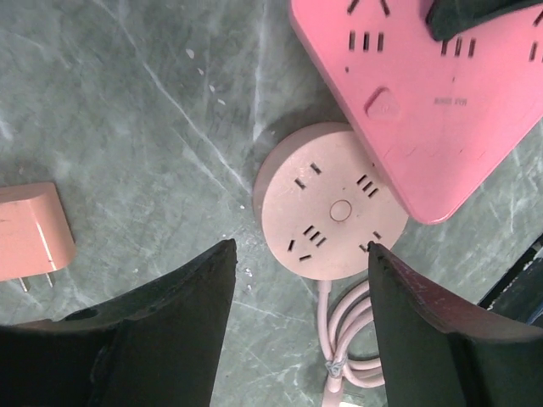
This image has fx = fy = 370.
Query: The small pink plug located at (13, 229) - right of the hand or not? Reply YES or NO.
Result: NO
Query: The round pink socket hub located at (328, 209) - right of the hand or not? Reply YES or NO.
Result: YES
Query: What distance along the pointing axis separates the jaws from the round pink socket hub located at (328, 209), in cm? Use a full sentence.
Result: The forward offset of the round pink socket hub located at (328, 209) from the gripper's fingertips along the gripper's axis is 6.1 cm.
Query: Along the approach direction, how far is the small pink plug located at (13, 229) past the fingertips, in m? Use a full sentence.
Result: Projected onto the approach axis, the distance from the fingertips to the small pink plug located at (13, 229) comes to 0.021 m.
